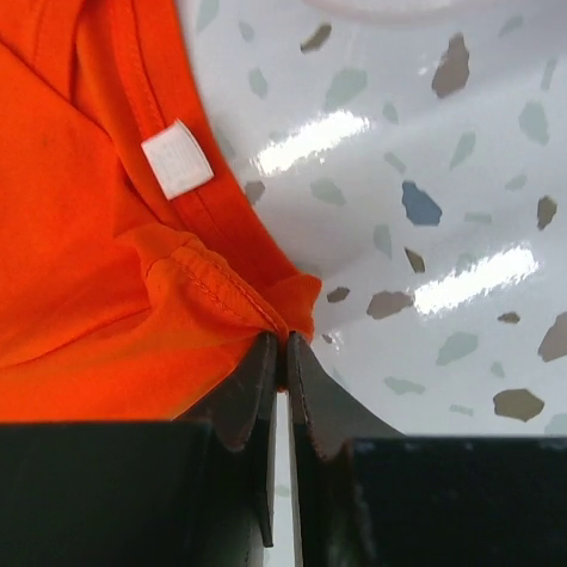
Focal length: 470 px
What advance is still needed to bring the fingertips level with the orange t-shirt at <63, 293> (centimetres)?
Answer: The orange t-shirt at <63, 293>: 5.7 cm.
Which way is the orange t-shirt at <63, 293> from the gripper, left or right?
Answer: I'd say left.
